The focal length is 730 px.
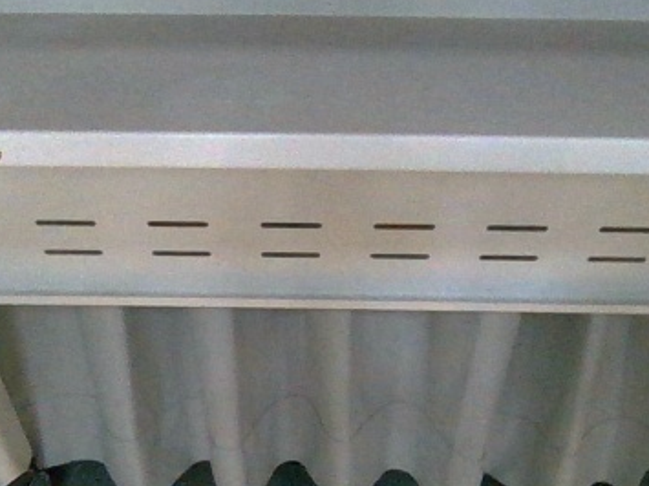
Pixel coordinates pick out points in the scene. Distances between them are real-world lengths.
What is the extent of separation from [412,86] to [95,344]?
0.411 meters

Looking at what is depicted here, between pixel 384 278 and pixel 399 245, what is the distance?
3.2 cm

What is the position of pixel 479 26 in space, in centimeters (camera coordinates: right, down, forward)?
(10.9, -15.2, 54.7)

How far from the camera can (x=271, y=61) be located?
1.526 ft

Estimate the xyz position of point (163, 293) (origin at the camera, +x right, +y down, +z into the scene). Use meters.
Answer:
(-0.129, 0.040, 0.575)

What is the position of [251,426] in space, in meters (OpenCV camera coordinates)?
(-0.076, 0.191, 0.743)

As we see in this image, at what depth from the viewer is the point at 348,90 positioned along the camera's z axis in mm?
409

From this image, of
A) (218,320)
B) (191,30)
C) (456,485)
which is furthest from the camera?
(456,485)

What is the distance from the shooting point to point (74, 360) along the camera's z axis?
72.1cm

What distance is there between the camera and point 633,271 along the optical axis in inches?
22.34

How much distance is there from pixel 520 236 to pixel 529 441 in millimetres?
339

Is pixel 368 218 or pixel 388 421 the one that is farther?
pixel 388 421

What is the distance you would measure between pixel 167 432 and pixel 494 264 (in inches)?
15.81

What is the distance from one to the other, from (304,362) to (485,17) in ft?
1.199

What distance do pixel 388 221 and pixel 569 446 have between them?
0.354m

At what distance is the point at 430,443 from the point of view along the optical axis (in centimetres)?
77.5

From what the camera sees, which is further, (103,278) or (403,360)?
(403,360)

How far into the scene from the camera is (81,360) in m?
0.723

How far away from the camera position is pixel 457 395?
2.430ft

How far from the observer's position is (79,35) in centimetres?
50.0

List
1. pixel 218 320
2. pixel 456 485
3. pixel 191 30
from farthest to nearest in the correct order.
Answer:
pixel 456 485 → pixel 218 320 → pixel 191 30

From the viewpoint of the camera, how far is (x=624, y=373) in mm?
757

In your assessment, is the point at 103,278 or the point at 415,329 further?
the point at 415,329
